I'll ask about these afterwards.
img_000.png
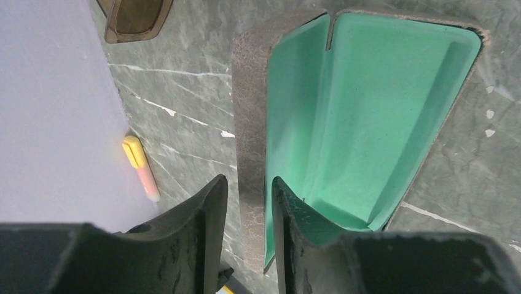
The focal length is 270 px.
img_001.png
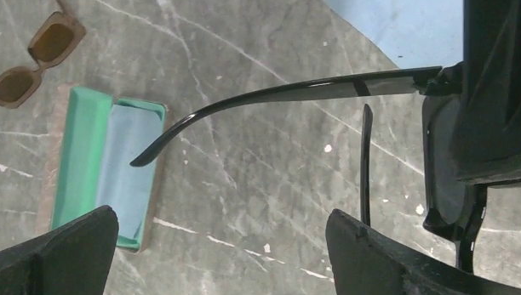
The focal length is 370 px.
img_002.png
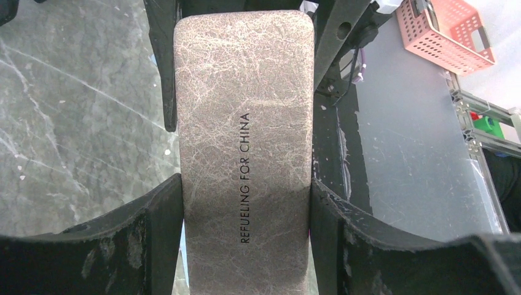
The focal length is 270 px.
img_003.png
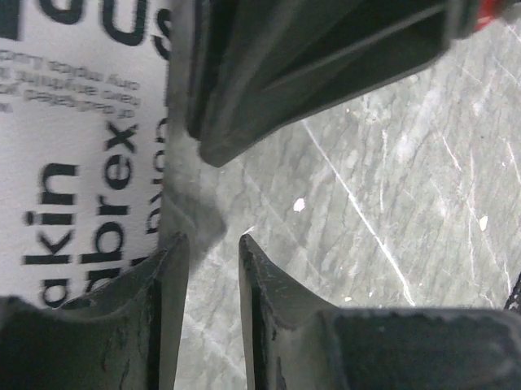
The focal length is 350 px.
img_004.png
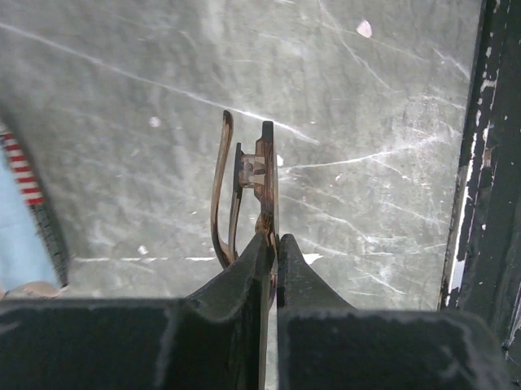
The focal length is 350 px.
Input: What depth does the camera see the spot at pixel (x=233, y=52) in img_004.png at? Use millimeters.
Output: 240 millimeters
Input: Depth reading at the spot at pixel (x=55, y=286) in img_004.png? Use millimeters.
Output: 310 millimeters
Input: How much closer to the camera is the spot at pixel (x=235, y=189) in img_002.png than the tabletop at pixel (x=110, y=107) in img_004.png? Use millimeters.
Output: 136 millimeters
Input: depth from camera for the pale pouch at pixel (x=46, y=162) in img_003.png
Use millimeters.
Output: 88 millimeters
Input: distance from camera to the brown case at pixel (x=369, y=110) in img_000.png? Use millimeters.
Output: 163 millimeters
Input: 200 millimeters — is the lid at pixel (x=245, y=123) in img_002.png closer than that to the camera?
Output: Yes
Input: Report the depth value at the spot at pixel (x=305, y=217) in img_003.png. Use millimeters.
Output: 183 millimeters
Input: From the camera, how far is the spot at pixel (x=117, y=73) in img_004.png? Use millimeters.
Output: 255 millimeters
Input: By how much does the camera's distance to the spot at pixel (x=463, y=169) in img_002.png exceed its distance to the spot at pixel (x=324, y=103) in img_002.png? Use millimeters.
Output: 144 millimeters
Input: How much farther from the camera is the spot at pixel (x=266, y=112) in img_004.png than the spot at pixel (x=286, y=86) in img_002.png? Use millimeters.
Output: 134 millimeters
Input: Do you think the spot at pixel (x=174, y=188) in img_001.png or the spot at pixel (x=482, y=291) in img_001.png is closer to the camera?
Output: The spot at pixel (x=482, y=291) in img_001.png
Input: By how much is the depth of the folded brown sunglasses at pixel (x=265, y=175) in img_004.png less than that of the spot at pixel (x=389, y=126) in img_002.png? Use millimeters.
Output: 447 millimeters
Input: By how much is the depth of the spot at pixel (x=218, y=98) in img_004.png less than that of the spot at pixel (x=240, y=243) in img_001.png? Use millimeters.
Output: 111 millimeters
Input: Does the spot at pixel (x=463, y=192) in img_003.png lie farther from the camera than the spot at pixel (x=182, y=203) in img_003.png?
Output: Yes
